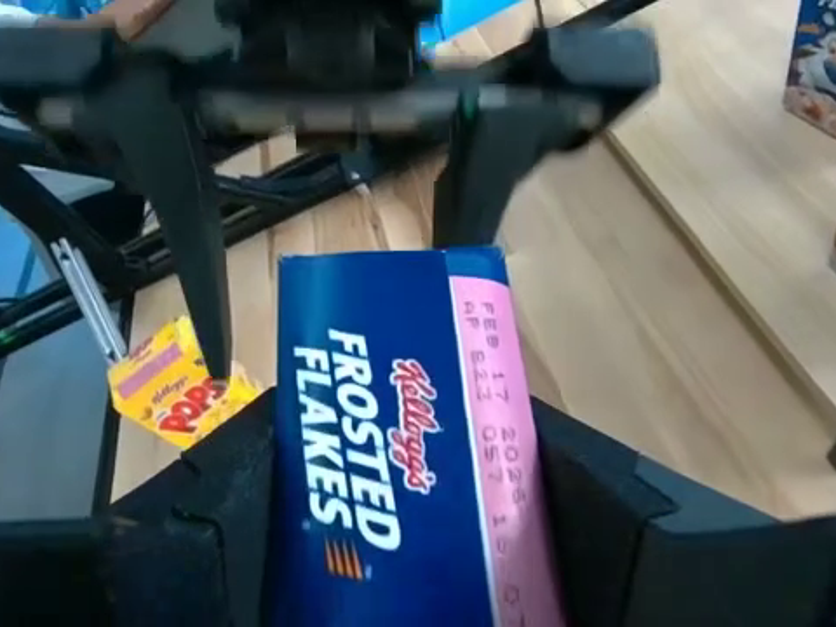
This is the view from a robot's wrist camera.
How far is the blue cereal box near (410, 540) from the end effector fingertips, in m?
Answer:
0.035
